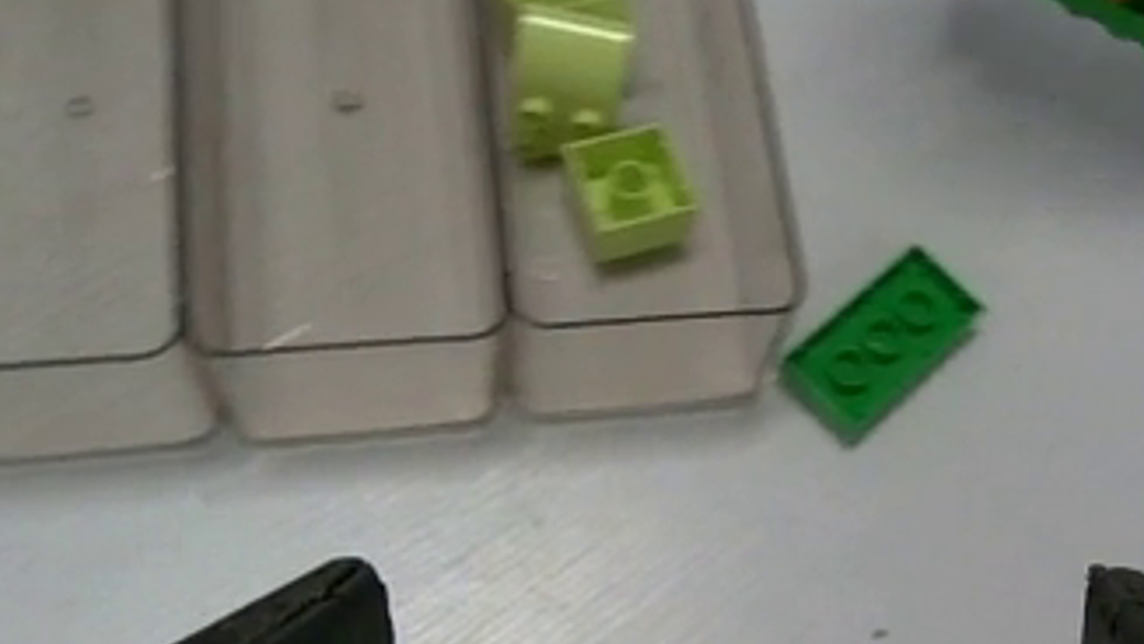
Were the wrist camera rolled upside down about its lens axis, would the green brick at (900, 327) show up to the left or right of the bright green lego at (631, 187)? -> Left
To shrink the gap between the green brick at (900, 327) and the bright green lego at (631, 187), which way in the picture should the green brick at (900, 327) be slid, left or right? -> Left
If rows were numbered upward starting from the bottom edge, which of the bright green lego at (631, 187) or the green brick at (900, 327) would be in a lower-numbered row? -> The green brick
